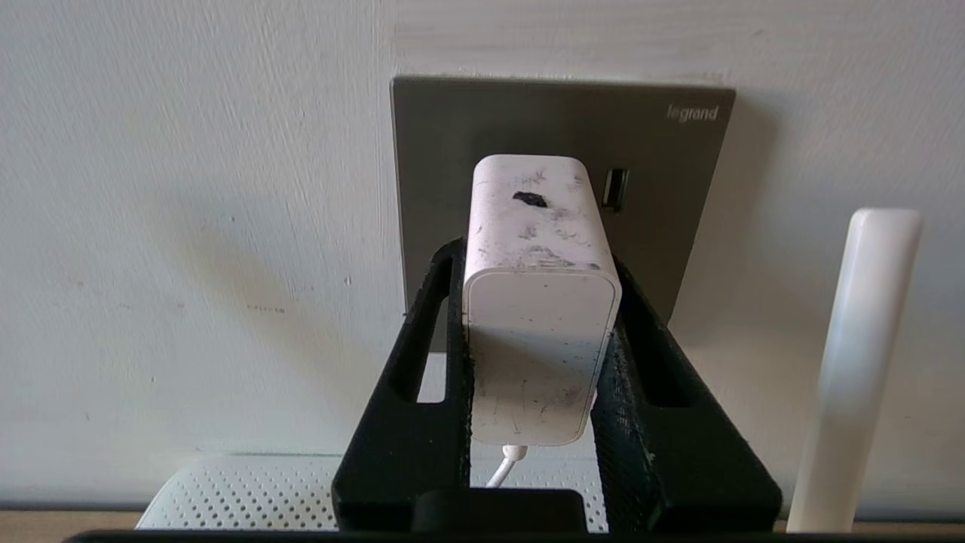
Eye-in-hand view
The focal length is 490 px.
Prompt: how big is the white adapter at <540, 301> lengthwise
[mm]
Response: Looks like 71 millimetres.

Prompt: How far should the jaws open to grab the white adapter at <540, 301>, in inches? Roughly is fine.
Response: That'd be about 1 inch.

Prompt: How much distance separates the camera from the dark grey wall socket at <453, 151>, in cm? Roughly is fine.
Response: Depth: 13 centimetres.

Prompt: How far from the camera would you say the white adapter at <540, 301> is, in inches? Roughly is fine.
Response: Approximately 4 inches.

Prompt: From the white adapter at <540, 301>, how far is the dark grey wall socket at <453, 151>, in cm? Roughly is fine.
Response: I get 6 centimetres.

